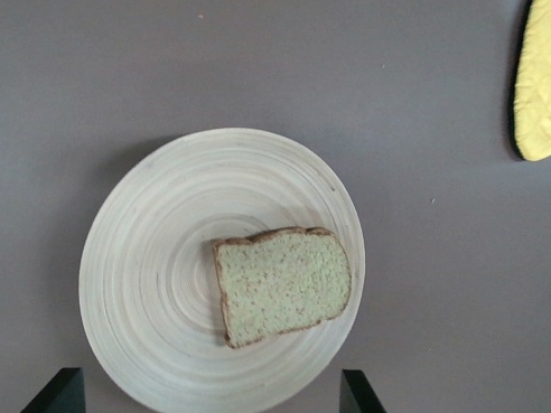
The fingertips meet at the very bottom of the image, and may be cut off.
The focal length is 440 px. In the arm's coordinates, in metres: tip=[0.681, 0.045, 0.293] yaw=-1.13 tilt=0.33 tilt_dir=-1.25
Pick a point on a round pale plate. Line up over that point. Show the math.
Round pale plate: pixel (209, 186)
Where the gripper would land: (138, 263)
Error right in the image: about 0.074 m
Error up in the image: about 0.072 m
Image right, in the arm's axes = (cos(yaw), sin(yaw)) = (cos(-1.13), sin(-1.13)) = (0.427, -0.904)
Image up, in the arm's axes = (-sin(yaw), cos(yaw)) = (0.904, 0.427)
Move = error right * image right + error up * image up = 0.074 * (0.427, -0.904) + 0.072 * (0.904, 0.427) = (0.097, -0.036) m
New position = tip + move = (0.681, 0.045) + (0.097, -0.036) = (0.778, 0.009) m
Length of the move = sqrt(0.097^2 + (-0.036)^2) = 0.103 m
Already lined up (within 0.02 m)? 0.103 >= 0.02, so no
